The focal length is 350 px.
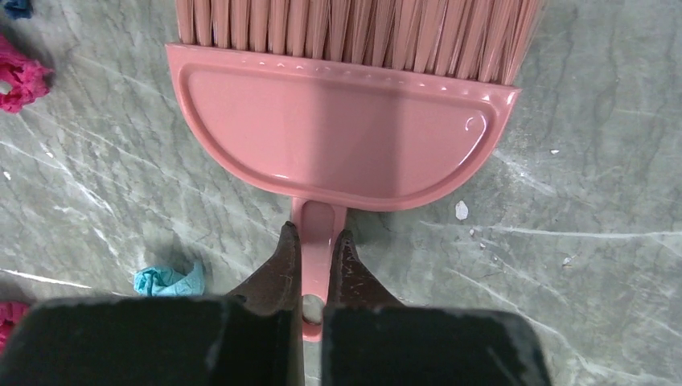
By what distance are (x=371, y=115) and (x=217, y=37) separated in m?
0.060

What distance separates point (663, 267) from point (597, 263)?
0.022 metres

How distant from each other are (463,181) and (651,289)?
0.292 feet

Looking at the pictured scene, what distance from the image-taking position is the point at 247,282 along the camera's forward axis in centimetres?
8.9

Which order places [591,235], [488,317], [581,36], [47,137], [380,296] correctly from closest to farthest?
[488,317] → [380,296] → [581,36] → [591,235] → [47,137]

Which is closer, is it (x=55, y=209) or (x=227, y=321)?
(x=227, y=321)

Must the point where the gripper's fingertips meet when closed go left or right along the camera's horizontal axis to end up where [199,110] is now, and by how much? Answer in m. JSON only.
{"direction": "left", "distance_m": 0.047}

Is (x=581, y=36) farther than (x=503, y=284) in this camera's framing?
No

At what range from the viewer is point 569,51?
0.351 feet

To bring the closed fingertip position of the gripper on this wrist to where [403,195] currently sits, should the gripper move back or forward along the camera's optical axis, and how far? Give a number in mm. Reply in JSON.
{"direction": "back", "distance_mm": 20}

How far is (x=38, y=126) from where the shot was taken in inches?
6.40

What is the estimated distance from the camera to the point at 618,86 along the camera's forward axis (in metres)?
0.108

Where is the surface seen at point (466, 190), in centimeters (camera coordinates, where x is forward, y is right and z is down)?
(13.2, 4.8, -0.2)

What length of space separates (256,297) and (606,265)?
0.134 meters

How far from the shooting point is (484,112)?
0.365 feet

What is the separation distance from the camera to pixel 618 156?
11.6cm

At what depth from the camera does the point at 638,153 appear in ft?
0.377

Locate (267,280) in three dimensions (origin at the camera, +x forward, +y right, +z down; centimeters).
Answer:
(9.0, -1.9, 2.2)

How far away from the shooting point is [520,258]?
0.458ft

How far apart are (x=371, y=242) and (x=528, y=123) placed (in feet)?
0.248

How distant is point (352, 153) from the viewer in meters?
0.126

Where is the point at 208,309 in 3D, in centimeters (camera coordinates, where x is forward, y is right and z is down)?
(3.4, -1.3, 1.1)

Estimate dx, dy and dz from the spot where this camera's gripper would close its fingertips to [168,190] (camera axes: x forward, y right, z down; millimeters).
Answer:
(13, -75, -19)

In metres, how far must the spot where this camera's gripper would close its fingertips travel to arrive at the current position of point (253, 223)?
0.036

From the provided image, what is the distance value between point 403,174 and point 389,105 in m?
0.025

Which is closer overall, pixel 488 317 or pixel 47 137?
pixel 488 317

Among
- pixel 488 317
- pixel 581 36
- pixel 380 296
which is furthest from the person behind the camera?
pixel 581 36
